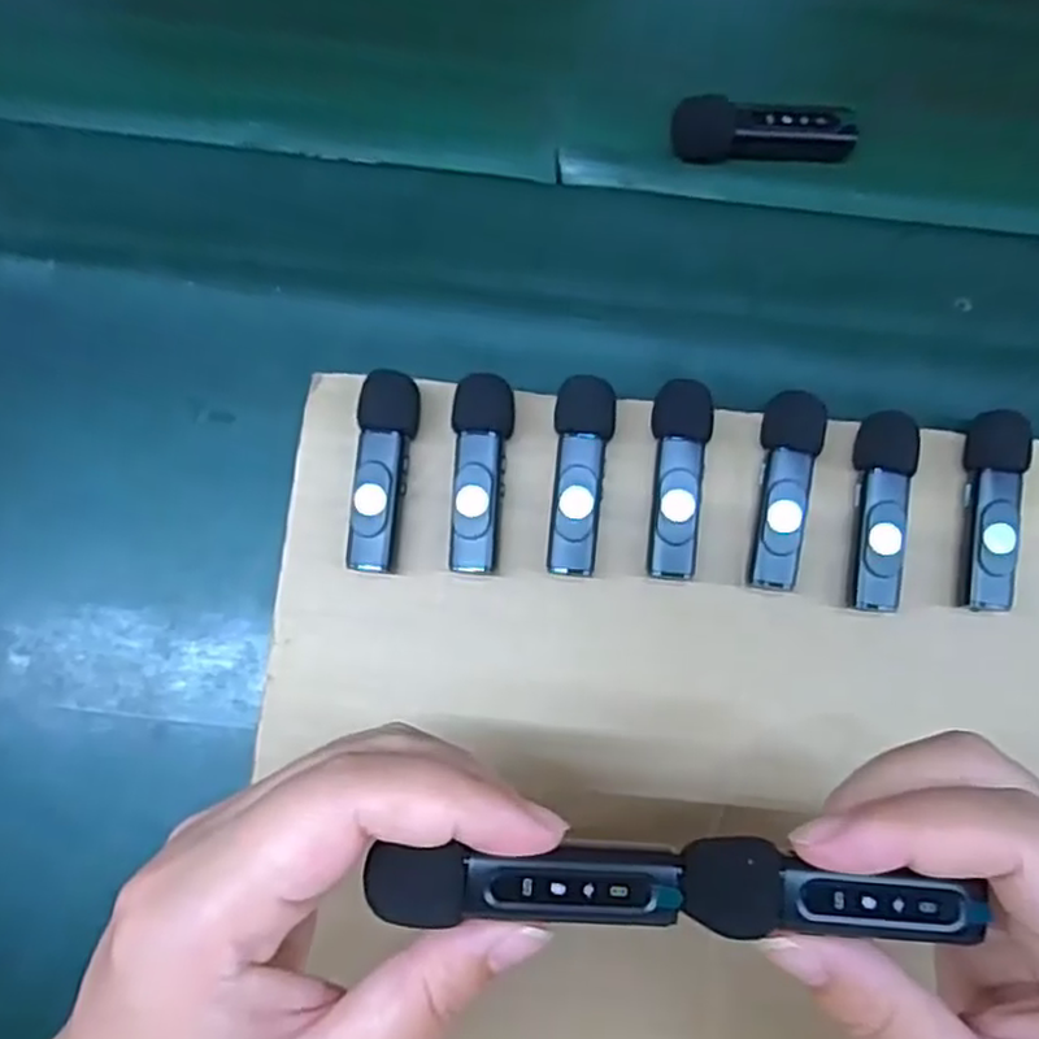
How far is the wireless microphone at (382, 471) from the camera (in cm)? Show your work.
Edge pixels: (391, 370), (375, 572)
Real size parallel to the image plane ≈ 6.6 cm
Apparent size = √((391 - 375)² + (572 - 370)²) = 203 px
Focal length ≈ 860 px
Depth = focal length × real size / apparent size = 860 × 6.6 / 203 = 28.0 cm
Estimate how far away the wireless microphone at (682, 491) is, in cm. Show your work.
Edge pixels: (683, 378), (678, 580)
Real size parallel to the image plane ≈ 6.6 cm
Apparent size = √((683 - 678)² + (580 - 378)²) = 202 px
Depth = focal length × real size / apparent size = 860 × 6.6 / 202 = 28.1 cm
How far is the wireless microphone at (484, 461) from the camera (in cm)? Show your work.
Edge pixels: (484, 373), (479, 575)
Real size parallel to the image plane ≈ 6.6 cm
Apparent size = √((484 - 479)² + (575 - 373)²) = 202 px
Depth = focal length × real size / apparent size = 860 × 6.6 / 202 = 28.1 cm
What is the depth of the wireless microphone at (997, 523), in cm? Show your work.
Edge pixels: (1000, 410), (986, 611)
Real size parallel to the image plane ≈ 6.6 cm
Apparent size = √((1000 - 986)² + (611 - 410)²) = 201 px
Depth = focal length × real size / apparent size = 860 × 6.6 / 201 = 28.2 cm
